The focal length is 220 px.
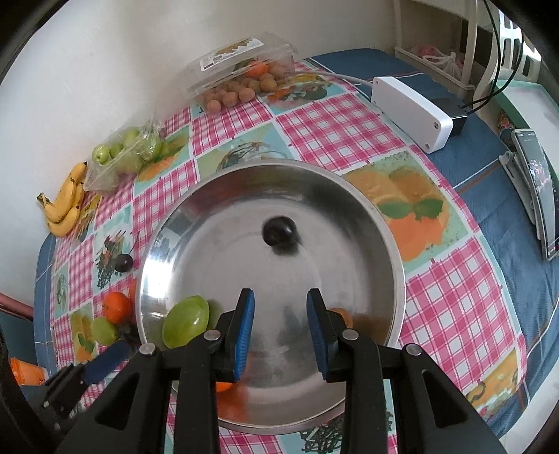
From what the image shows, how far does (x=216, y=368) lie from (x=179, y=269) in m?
0.167

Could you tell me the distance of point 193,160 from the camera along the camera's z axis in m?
0.271

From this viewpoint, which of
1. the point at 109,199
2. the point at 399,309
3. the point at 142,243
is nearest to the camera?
the point at 399,309

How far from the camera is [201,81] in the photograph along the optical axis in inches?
9.21

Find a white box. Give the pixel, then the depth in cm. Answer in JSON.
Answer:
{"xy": [409, 112], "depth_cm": 18.3}

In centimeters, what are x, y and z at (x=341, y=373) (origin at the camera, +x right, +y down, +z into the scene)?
(2.3, 4.8, 6.3)

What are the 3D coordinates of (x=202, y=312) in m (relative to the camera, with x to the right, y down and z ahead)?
(-0.065, 0.063, 0.169)

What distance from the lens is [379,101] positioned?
220mm

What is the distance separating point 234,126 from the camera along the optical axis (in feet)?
0.901

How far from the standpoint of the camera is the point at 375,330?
0.134 metres

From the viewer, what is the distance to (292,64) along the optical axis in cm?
25.5

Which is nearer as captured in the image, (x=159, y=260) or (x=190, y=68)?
(x=159, y=260)

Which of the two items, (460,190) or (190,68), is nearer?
(460,190)

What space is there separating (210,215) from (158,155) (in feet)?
0.680

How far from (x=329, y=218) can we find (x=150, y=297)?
0.631 feet

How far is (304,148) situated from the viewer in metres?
0.232

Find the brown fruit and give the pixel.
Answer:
(344, 314)

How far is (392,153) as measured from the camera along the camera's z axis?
20.2 cm

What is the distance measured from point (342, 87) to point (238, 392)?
40.6 centimetres
